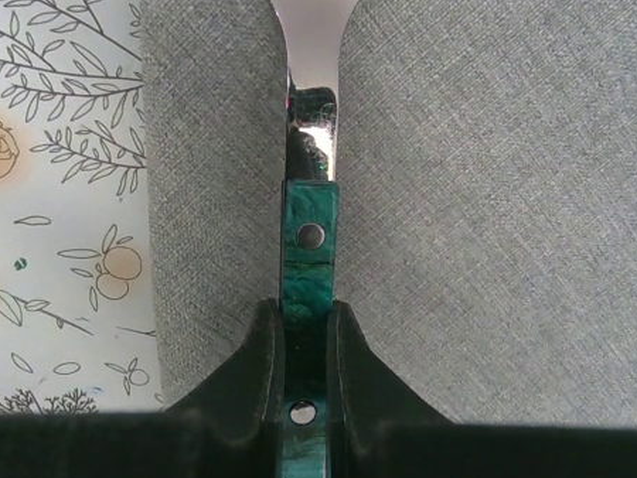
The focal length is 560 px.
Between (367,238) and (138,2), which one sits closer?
(138,2)

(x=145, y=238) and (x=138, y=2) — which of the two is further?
(x=145, y=238)

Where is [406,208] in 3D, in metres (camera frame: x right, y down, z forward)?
(0.024, -0.008, 0.151)

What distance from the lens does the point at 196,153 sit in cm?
13.7

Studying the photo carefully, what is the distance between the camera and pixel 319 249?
0.412 ft

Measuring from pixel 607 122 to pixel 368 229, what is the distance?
71 millimetres

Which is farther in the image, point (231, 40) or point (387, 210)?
point (387, 210)

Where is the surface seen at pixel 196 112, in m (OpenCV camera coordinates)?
(-0.029, -0.030, 0.133)

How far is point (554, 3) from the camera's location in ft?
0.445

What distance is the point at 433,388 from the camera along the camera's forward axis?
0.574ft

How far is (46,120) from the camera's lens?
0.131m

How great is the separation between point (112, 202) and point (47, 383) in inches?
2.34

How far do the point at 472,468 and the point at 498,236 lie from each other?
0.133 metres

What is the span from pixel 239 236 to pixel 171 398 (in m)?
0.056

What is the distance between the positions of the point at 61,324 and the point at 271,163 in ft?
0.241

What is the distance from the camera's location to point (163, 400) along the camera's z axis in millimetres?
165

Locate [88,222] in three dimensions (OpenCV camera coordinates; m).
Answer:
(-0.059, -0.004, 0.142)

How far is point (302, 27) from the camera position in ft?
0.387

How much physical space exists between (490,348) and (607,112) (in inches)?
2.99

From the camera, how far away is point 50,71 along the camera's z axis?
12.7cm

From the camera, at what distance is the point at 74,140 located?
134 millimetres
